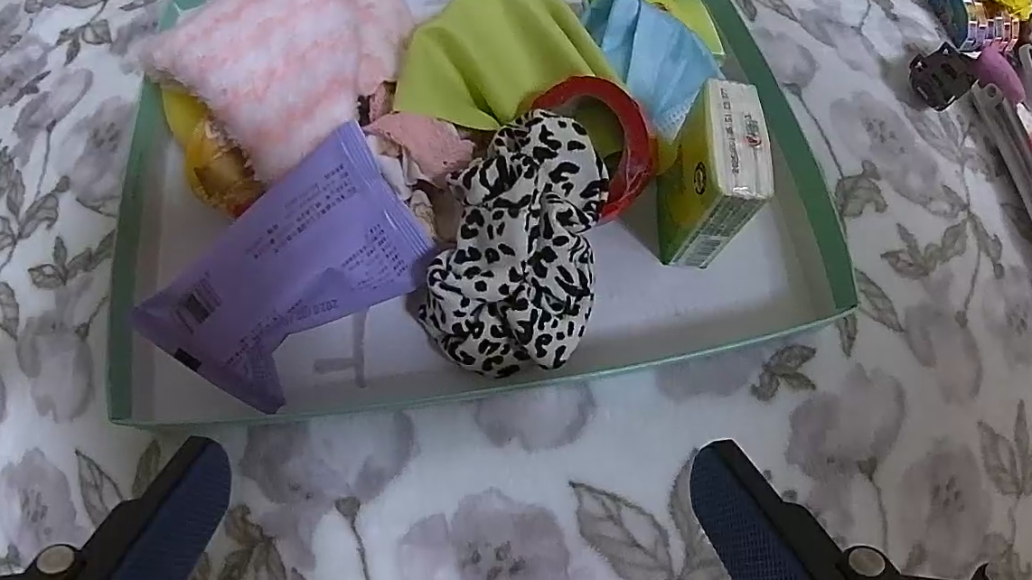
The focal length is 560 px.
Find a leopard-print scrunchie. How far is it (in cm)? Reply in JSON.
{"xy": [519, 238], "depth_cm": 16.5}
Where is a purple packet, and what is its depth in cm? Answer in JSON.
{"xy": [284, 275], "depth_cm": 16.5}
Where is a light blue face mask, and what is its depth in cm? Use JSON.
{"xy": [653, 59], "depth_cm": 20.7}
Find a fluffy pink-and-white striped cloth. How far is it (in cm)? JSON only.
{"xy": [274, 59], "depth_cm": 17.7}
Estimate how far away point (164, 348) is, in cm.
16.9
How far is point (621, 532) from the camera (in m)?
0.180
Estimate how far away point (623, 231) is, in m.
0.218
